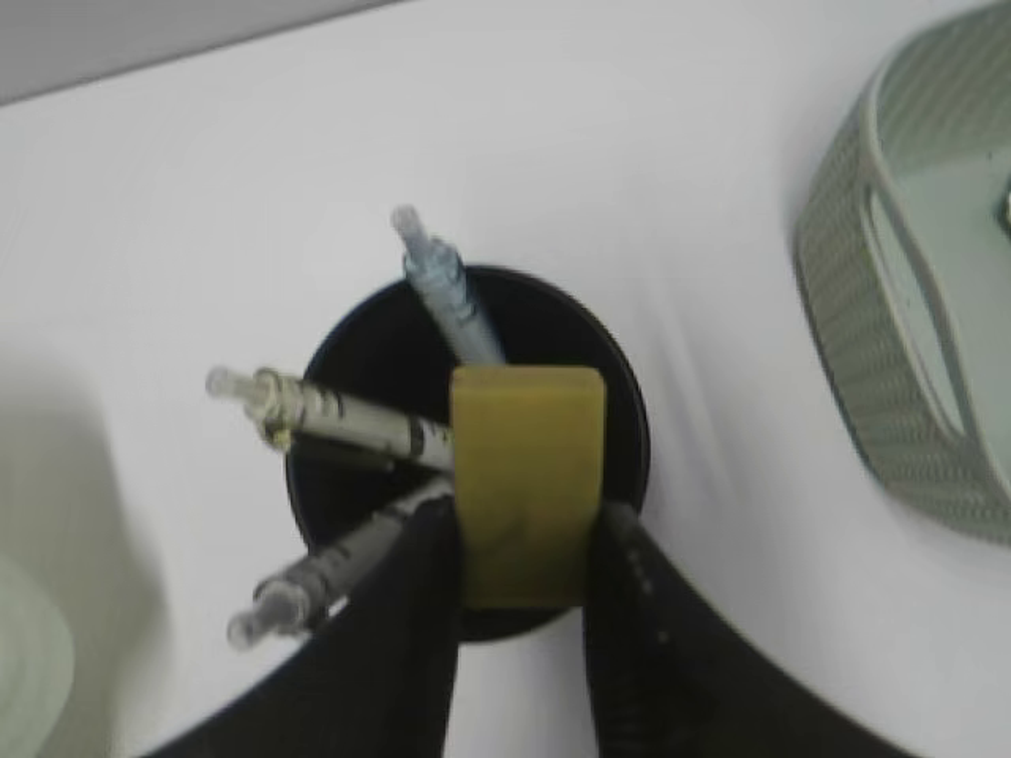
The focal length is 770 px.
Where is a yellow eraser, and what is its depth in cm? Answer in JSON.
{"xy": [528, 422], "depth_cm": 11.2}
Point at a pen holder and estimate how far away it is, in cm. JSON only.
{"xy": [387, 356], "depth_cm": 19.9}
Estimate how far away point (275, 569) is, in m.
0.27
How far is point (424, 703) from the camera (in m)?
0.08
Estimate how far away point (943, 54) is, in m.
0.24
